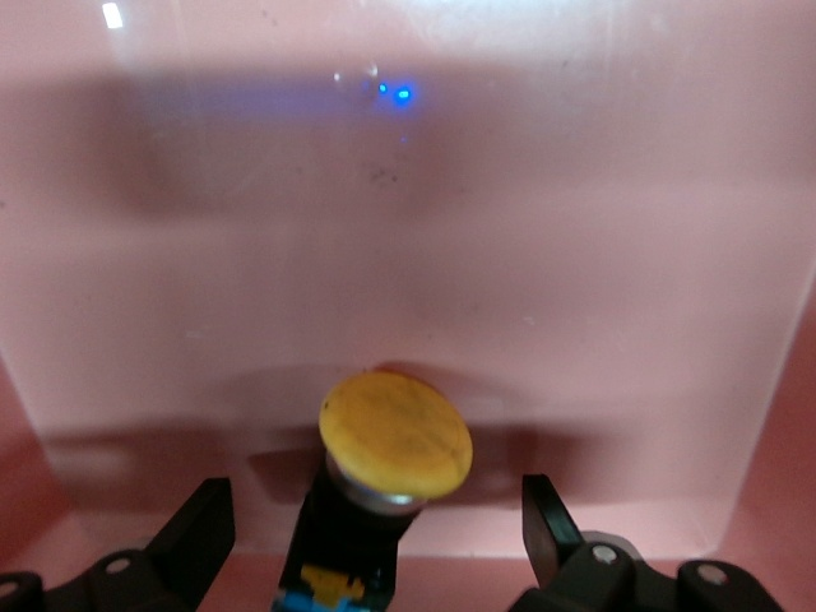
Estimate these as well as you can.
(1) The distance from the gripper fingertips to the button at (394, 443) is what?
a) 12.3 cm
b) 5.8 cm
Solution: b
